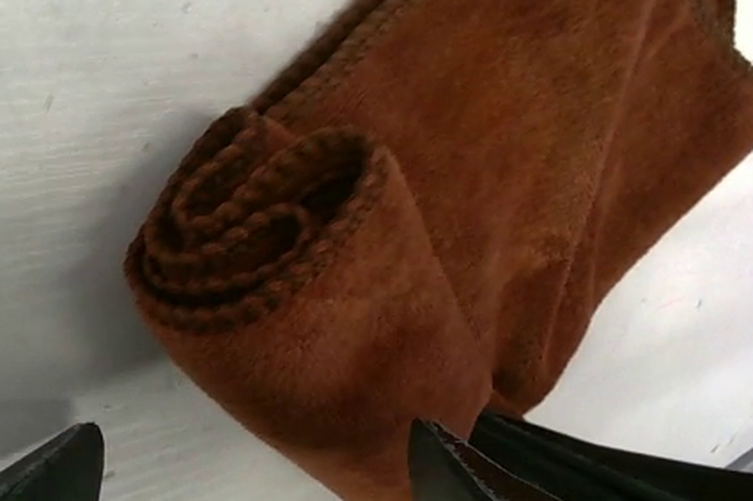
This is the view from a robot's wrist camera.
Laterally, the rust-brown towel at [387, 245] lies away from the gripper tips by 2.7 centimetres to the right.
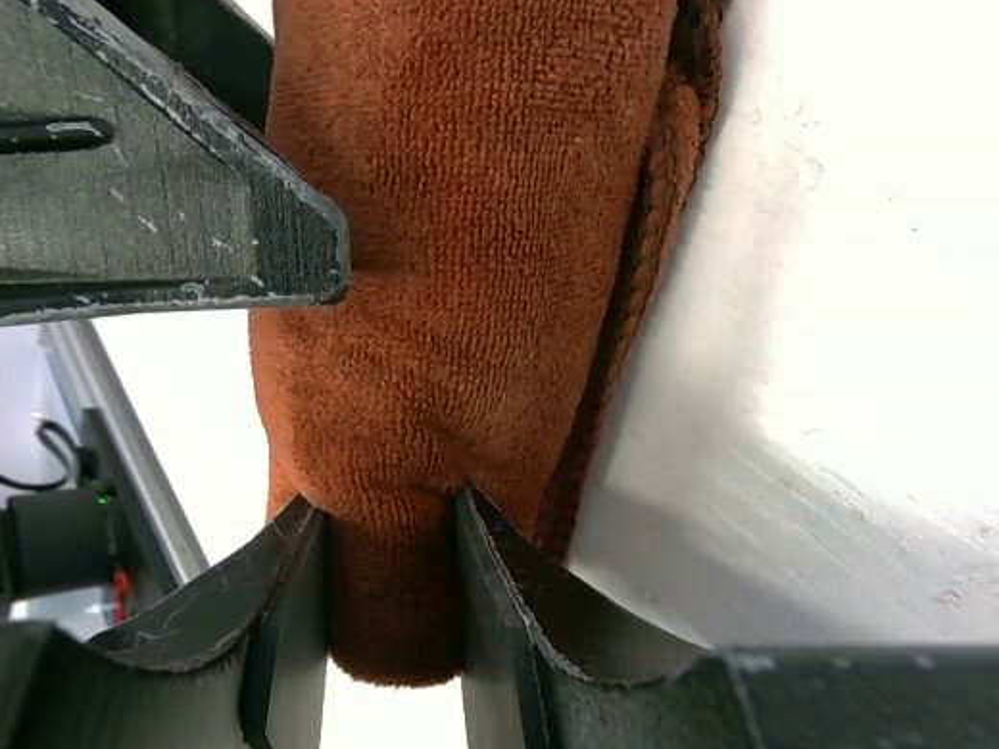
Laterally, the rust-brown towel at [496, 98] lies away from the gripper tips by 1.5 centimetres to the right.
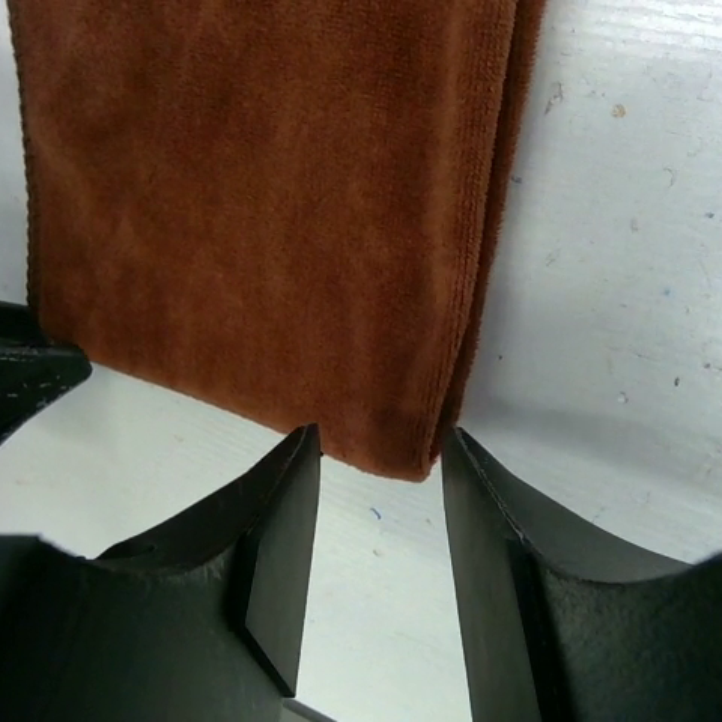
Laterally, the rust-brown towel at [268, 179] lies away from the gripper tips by 3.1 centimetres to the left.
